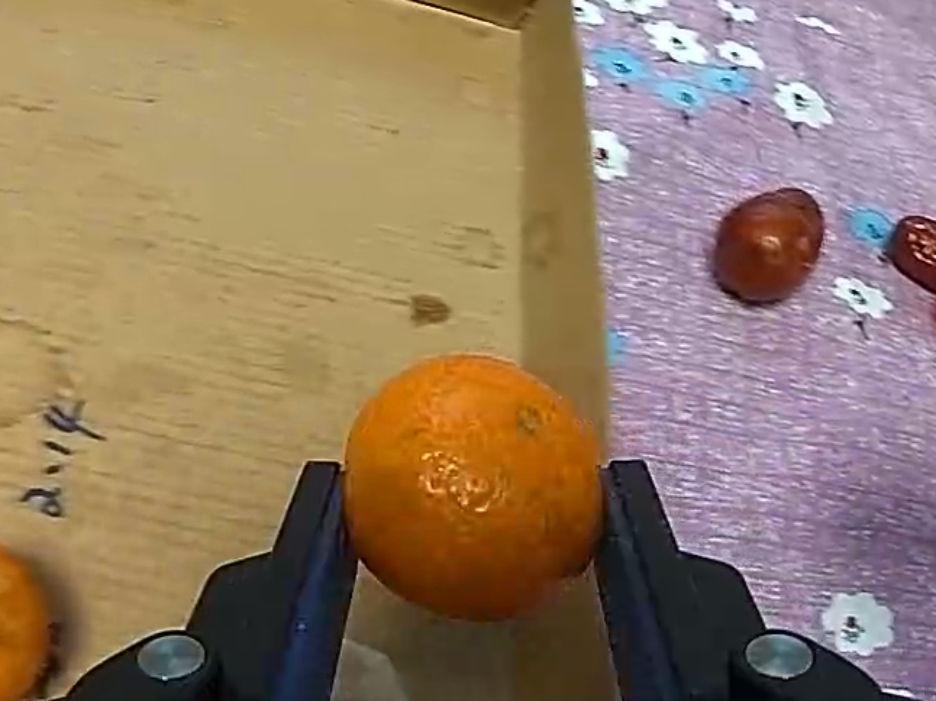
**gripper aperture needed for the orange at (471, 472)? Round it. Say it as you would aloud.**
three centimetres

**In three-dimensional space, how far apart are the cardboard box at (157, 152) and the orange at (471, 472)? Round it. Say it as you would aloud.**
seventeen centimetres

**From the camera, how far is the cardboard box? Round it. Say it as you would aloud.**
twenty-three centimetres

